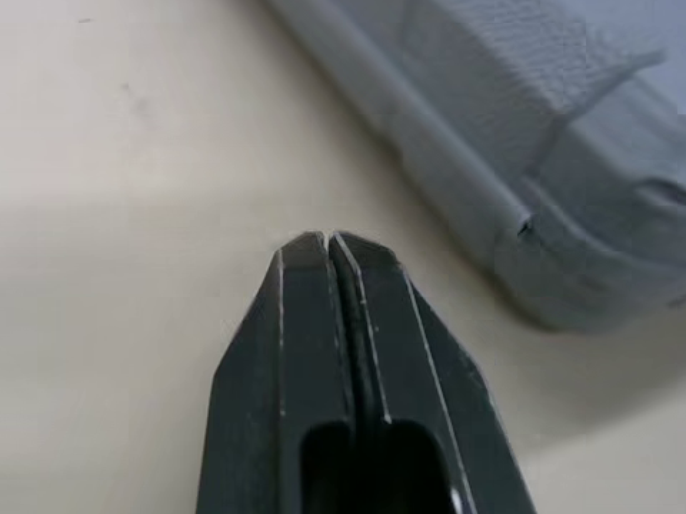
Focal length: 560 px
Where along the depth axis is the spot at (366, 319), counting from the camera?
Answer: 2.7 in
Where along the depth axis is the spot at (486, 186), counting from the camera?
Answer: 3.6 in
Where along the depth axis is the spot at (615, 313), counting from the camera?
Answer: 3.7 in
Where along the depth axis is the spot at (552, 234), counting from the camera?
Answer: 3.4 in
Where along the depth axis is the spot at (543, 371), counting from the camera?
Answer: 3.8 in
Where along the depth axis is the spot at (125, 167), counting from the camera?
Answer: 5.2 in
